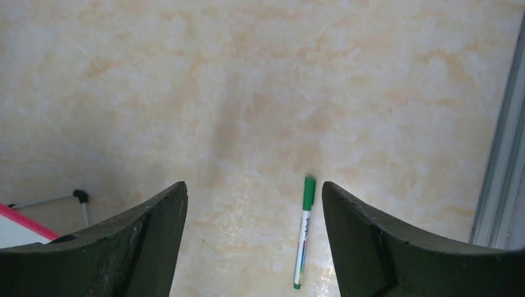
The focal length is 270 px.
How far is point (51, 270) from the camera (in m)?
0.051
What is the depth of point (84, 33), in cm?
41.2
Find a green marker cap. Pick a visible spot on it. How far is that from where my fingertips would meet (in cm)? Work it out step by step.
Where the fingertips would meet: pixel (255, 187), depth ≈ 14.9 cm
Green marker cap: pixel (309, 197), depth ≈ 34.1 cm
Forward = object depth − fingertip depth = 34.1 − 14.9 = 19.2 cm
Right of the fingertips ≈ 6.3 cm
Down from the fingertips ≈ 4.0 cm
Total distance = √(forward² + right² + down²) = √(19.2² + 6.3² + 4.0²) = 20.6 cm
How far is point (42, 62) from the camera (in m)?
0.424
